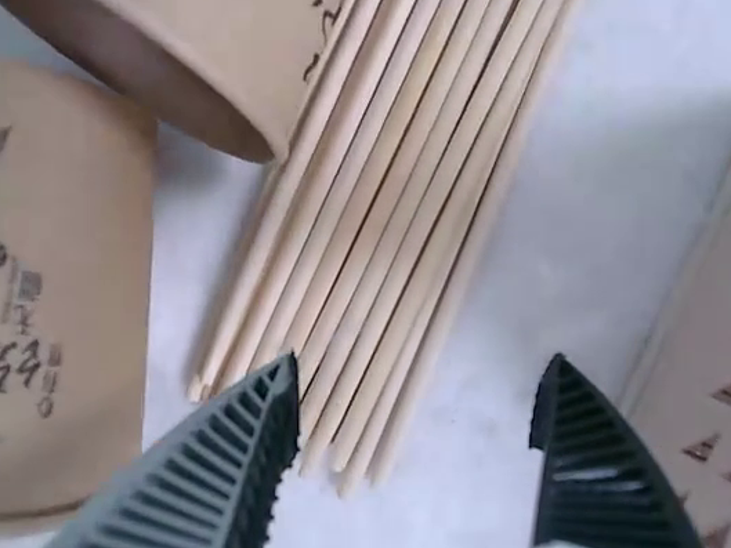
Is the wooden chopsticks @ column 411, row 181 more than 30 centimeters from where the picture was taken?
nope

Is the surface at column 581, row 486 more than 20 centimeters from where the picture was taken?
nope

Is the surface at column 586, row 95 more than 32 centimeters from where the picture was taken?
nope

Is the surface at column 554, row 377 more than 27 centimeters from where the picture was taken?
nope

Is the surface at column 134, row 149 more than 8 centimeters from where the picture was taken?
yep

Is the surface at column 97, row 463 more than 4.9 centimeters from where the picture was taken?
yep

